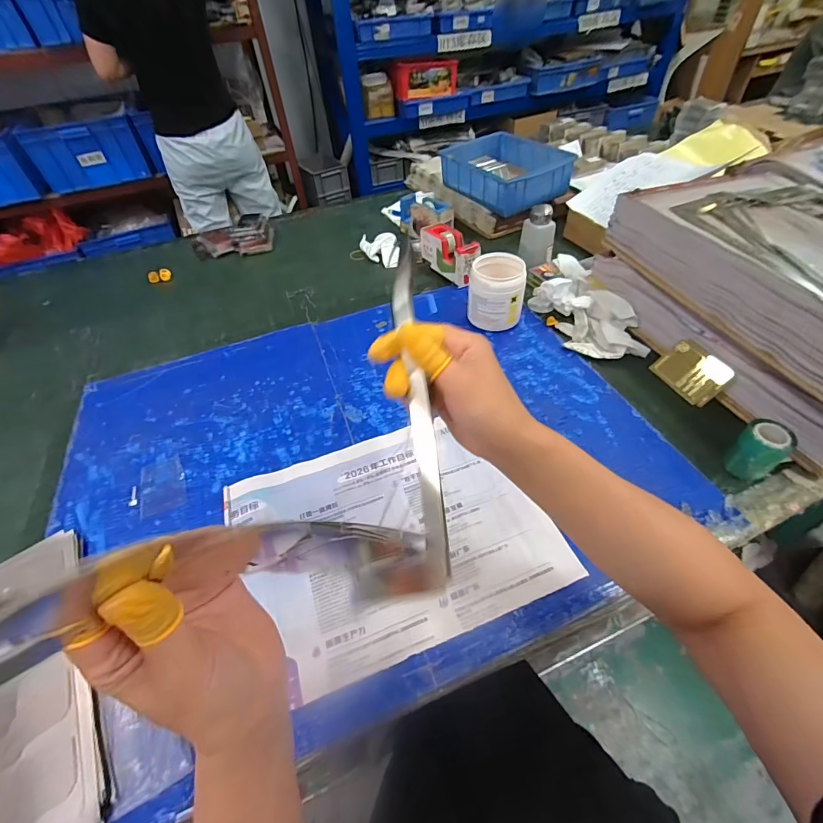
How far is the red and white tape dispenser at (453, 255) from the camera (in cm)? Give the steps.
Opposite edges: (419, 235), (471, 267)
Real span ≈ 12.8 cm
Apparent span = √((471 − 419)² + (267 − 235)²) = 61 px
Focal length ≈ 400 px
Depth = focal length × real span / apparent span = 400 × 12.8 / 61 = 83.9 cm
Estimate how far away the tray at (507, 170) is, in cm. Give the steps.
Opposite edges: (440, 155), (568, 190)
Real span ≈ 31.9 cm
Apparent span = √((568 − 440)² + (190 − 155)²) = 133 px
Depth = focal length × real span / apparent span = 400 × 31.9 / 133 = 95.9 cm
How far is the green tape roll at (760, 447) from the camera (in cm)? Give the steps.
Opposite edges: (778, 423), (741, 481)
Real span ≈ 8.5 cm
Apparent span = √((778 − 741)² + (481 − 423)²) = 69 px
Depth = focal length × real span / apparent span = 400 × 8.5 / 69 = 49.3 cm
